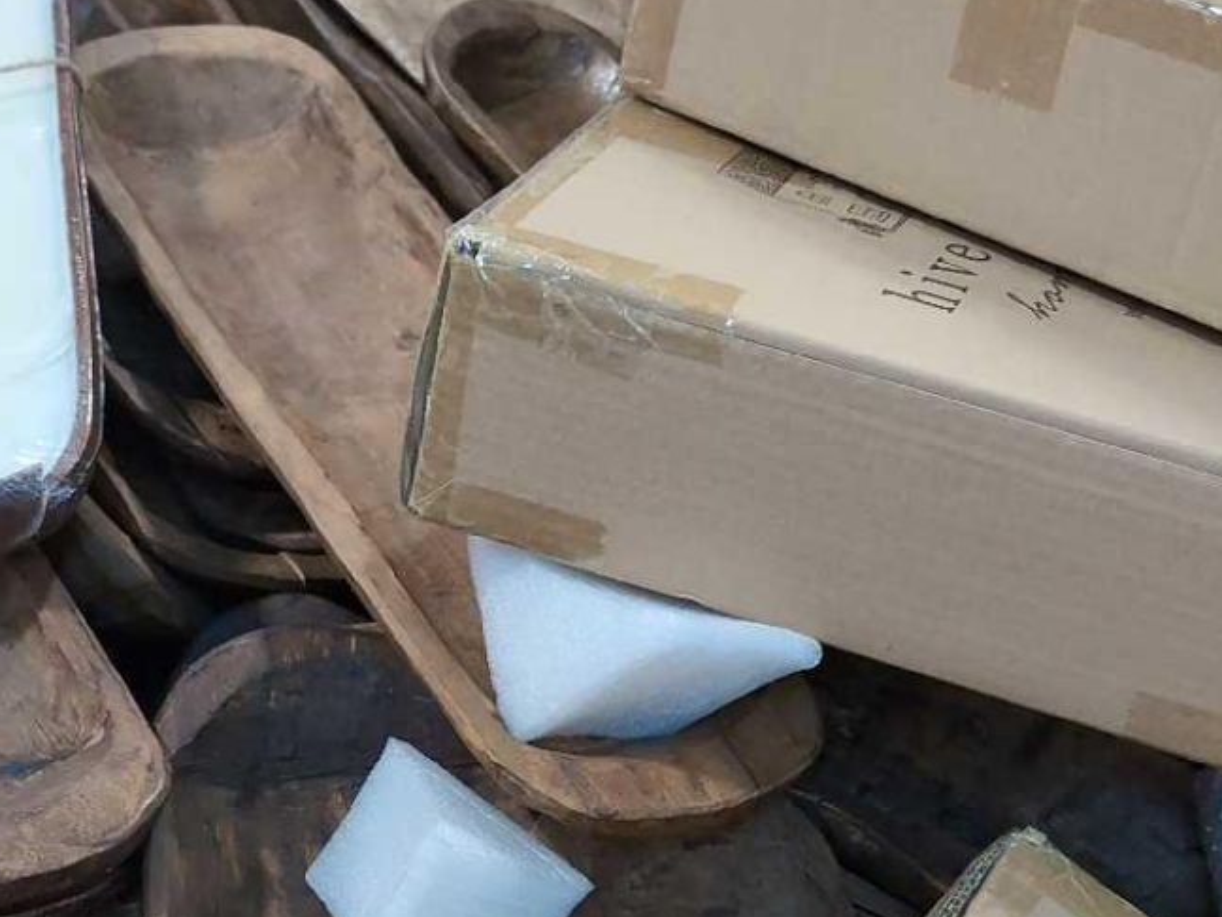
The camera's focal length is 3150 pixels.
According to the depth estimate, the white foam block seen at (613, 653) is one hundred four centimetres from the camera.
